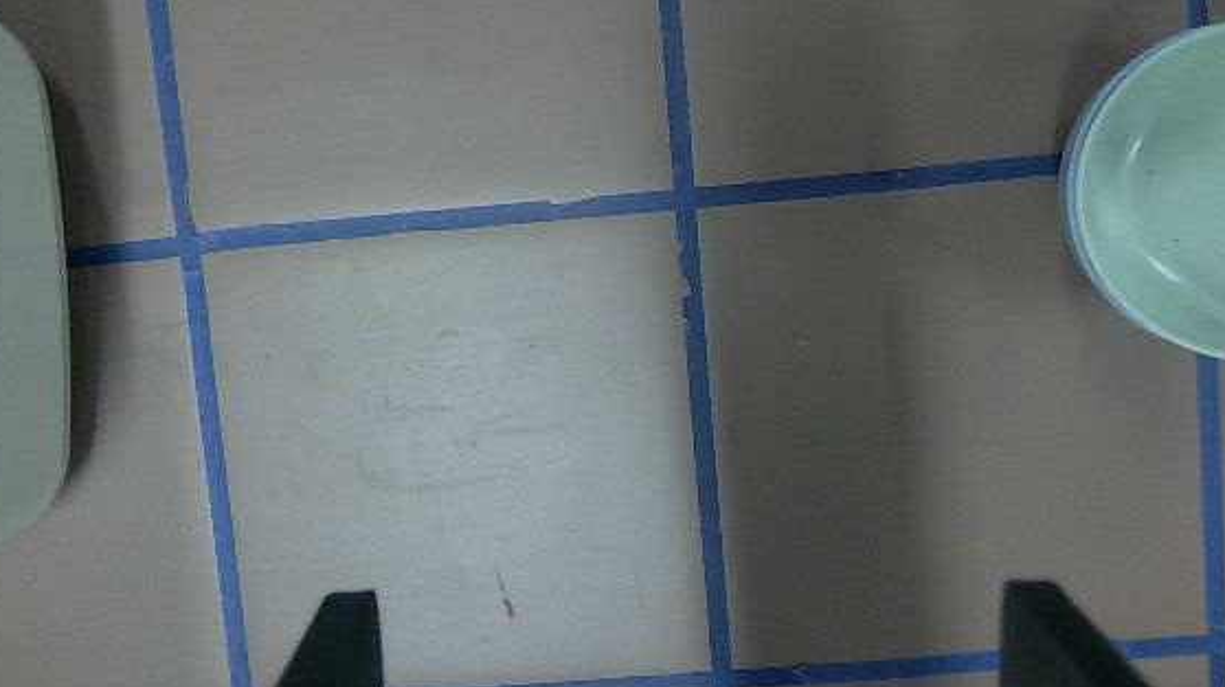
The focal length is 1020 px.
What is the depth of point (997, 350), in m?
0.483
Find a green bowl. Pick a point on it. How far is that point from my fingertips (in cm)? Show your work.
Where the fingertips would meet: pixel (684, 608), depth ≈ 16.0 cm
Green bowl: pixel (1182, 161), depth ≈ 46.3 cm
Forward = object depth - fingertip depth = 46.3 - 16.0 = 30.3 cm
Right of the fingertips ≈ 25.0 cm
Down from the fingertips ≈ -9.5 cm
Total distance = √(forward² + right² + down²) = √(30.3² + 25.0² + (-9.5)²) = 40.4 cm
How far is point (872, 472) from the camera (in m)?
0.490
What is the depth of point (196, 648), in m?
0.509
